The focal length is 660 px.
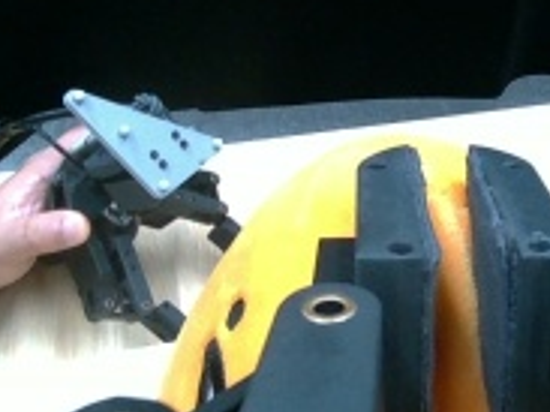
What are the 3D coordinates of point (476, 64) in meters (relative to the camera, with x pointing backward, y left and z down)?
(-1.482, -0.477, -0.335)

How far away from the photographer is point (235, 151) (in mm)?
571

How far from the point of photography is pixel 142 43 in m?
1.30

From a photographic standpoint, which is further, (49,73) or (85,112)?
(49,73)

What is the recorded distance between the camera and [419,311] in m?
0.07

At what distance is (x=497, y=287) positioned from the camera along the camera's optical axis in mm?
78

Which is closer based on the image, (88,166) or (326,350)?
(326,350)

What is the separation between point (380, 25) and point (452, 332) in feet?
4.44

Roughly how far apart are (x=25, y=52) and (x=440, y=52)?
2.787 feet

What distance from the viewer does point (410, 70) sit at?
1458 mm

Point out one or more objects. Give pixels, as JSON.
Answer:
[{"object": "orange toy", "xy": [275, 230]}]

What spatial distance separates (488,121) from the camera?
59.8 centimetres

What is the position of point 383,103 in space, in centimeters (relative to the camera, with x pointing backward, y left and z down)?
(-150.5, -25.5, -24.0)

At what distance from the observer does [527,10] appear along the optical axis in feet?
4.62

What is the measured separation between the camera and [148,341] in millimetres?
426

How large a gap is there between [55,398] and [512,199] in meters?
0.36

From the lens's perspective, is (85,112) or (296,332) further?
(85,112)

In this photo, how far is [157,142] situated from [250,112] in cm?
115.9
